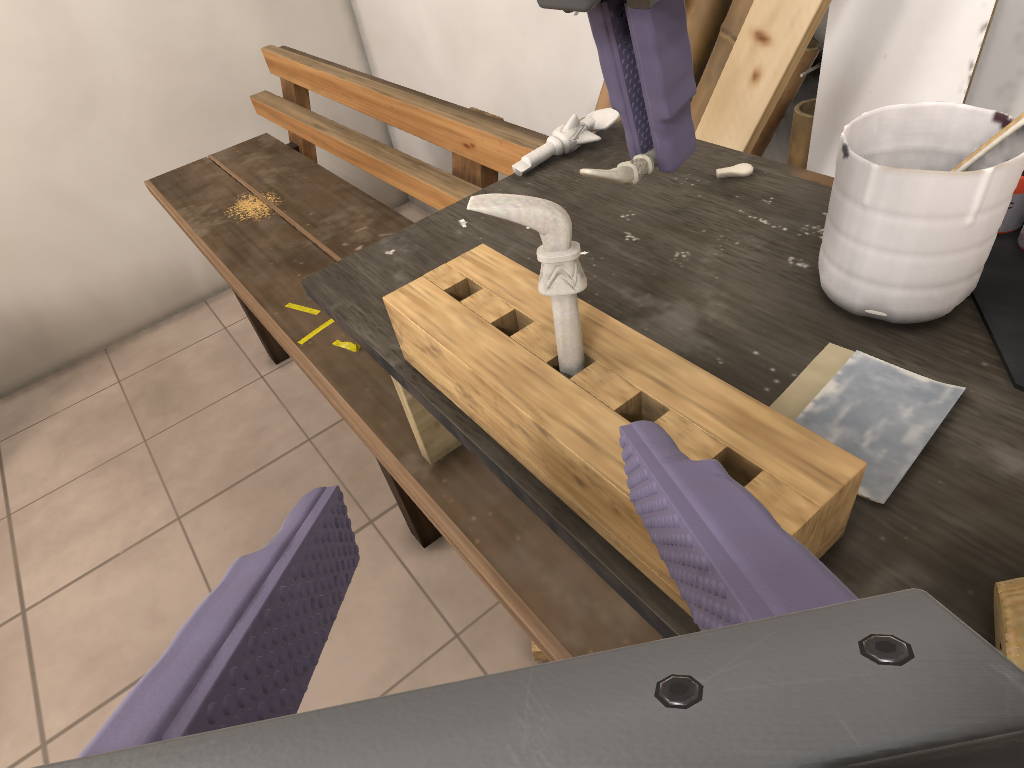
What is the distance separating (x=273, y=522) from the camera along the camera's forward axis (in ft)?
4.119

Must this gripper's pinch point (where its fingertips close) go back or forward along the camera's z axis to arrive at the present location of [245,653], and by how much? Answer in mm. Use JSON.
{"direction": "back", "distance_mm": 72}

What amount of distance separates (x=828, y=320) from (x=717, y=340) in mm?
69

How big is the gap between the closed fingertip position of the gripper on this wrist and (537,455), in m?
0.141

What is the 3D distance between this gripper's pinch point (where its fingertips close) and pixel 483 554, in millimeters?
380

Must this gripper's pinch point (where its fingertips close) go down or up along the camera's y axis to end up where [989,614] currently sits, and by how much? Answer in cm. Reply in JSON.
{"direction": "down", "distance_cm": 6.1}

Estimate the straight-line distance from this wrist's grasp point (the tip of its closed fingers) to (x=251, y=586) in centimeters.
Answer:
7.2

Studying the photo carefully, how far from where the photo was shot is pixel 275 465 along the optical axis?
53.91 inches

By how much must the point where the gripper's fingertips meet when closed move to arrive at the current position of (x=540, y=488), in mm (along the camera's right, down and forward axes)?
(22, 24, 154)

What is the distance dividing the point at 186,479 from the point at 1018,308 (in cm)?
144.7

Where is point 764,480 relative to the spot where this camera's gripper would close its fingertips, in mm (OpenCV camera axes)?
(109, 8, 74)

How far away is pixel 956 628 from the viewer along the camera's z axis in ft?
0.208

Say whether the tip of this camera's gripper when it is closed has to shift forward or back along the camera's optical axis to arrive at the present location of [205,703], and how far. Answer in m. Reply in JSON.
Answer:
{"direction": "back", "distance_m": 0.087}

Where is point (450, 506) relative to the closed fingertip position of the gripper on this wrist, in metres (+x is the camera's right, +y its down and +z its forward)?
(-0.050, 0.082, 0.405)

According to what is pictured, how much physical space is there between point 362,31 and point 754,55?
4.846ft

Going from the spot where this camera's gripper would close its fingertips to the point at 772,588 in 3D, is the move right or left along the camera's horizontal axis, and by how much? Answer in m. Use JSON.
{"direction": "right", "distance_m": 0.045}

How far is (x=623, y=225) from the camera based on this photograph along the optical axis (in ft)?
1.691

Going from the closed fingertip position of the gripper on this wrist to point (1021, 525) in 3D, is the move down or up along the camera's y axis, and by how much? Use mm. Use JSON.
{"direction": "down", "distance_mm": 31}

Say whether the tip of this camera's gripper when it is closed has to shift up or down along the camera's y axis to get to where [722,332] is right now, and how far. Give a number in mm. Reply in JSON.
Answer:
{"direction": "up", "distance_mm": 64}

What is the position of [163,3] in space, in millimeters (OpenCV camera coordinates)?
(-840, -917, 1530)
